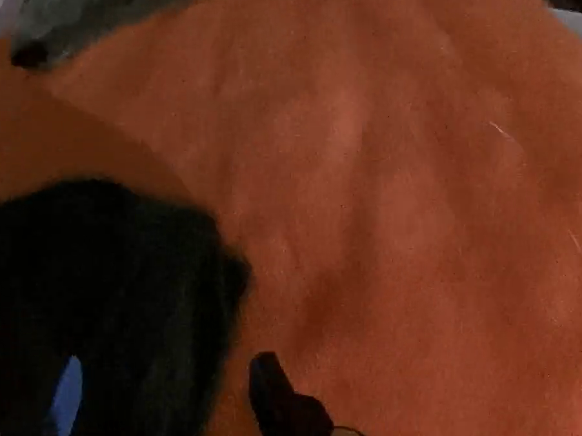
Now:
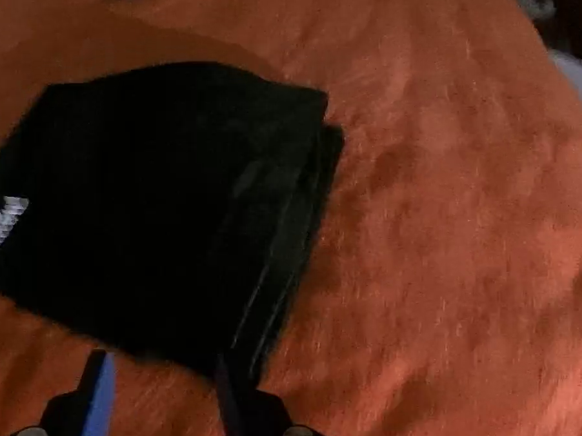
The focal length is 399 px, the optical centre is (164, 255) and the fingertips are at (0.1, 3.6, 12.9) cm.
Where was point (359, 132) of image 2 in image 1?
[280, 251]
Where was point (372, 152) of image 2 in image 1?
[299, 288]
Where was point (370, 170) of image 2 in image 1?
[294, 323]
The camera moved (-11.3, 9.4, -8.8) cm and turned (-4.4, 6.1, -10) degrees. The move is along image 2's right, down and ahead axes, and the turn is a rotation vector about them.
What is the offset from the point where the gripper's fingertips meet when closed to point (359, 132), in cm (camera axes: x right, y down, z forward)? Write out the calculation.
Same point in image 1: (280, 251)
Lens distortion: too large to triangulate
Estimated depth ≈ 29.2 cm
Right of the camera ≈ 16.2 cm
Down from the camera ≈ -10.2 cm
Offset = (right, down, depth) - fingertips = (16.2, -10.2, 29.2) - (0.1, 3.6, 12.9) = (16.1, -13.8, 16.3) cm
Is that point where the fingertips would close? no
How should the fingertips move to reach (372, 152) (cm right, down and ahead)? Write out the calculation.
Same point in image 1: (299, 288)
Lens distortion: too large to triangulate
Estimated depth ≈ 28.0 cm
Right of the camera ≈ 16.6 cm
Down from the camera ≈ -8.2 cm
Offset = (right, down, depth) - fingertips = (16.6, -8.2, 28.0) - (0.1, 3.6, 12.9) = (16.5, -11.8, 15.1) cm
Is that point where the fingertips would close? no
